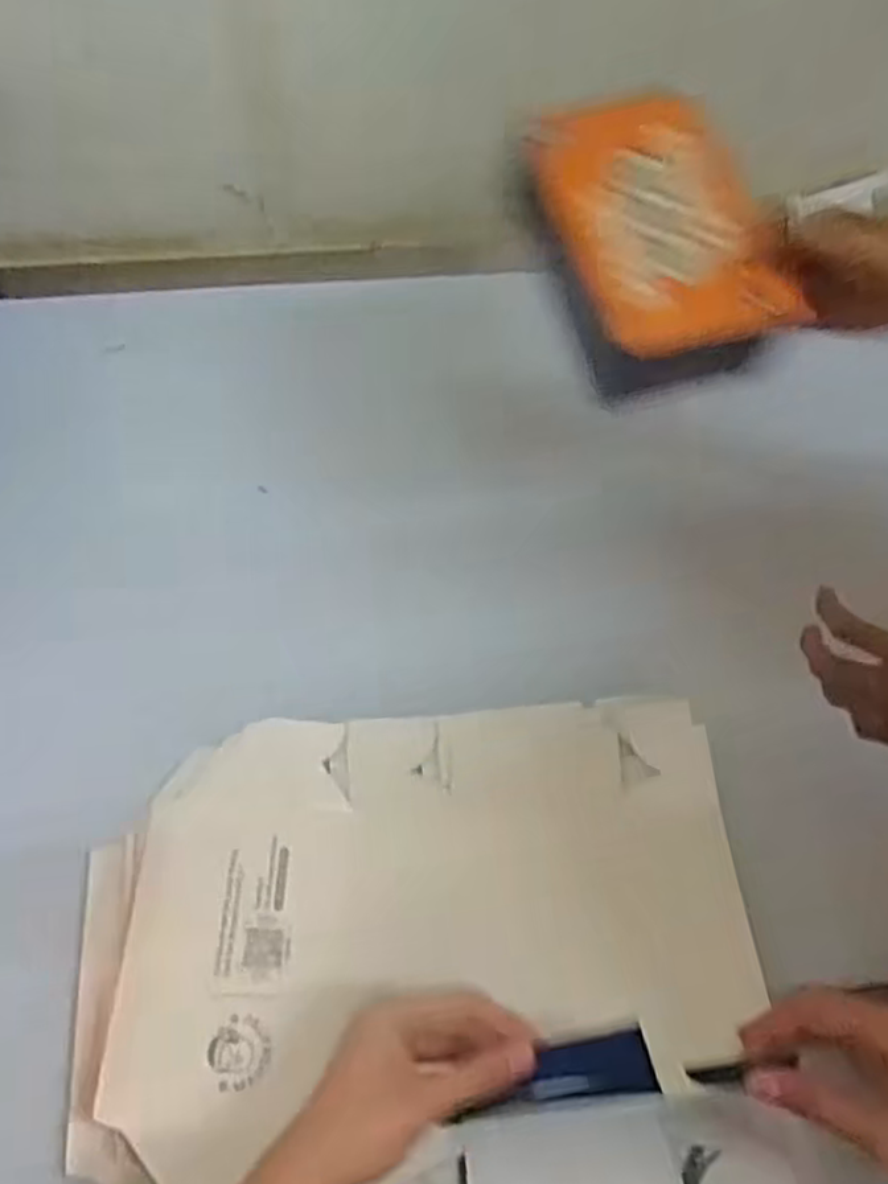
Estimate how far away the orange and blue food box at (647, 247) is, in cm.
53.8
